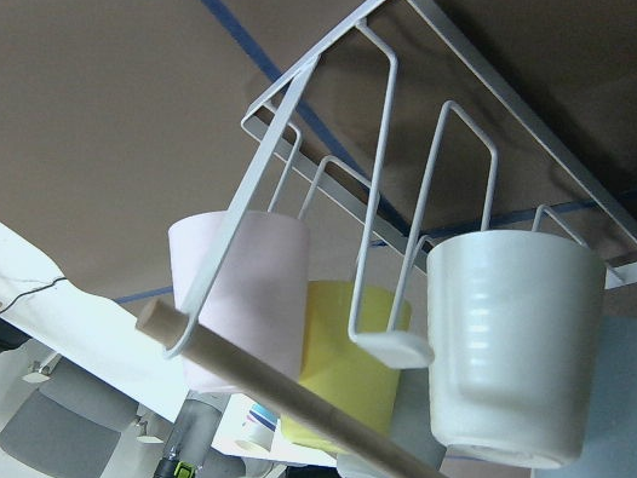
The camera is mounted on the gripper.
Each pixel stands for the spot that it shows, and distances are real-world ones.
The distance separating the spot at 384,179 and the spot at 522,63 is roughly 11.3cm.
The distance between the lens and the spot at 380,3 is 24.7cm.
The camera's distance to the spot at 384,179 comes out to 35.6cm.
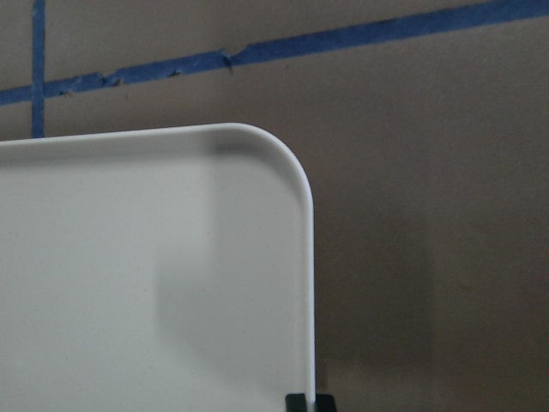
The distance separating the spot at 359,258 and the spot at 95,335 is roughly 13.6cm.
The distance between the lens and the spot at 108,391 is 19.5cm.
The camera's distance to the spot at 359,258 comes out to 17.4cm.
